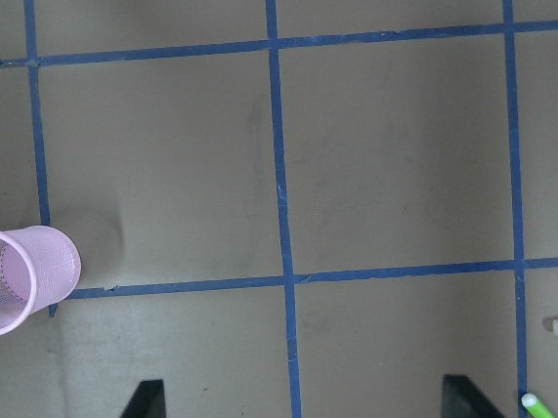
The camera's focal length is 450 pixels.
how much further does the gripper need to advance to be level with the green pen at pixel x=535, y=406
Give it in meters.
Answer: 0.287 m.
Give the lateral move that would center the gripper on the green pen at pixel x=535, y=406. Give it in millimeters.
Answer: Right by 262 mm.
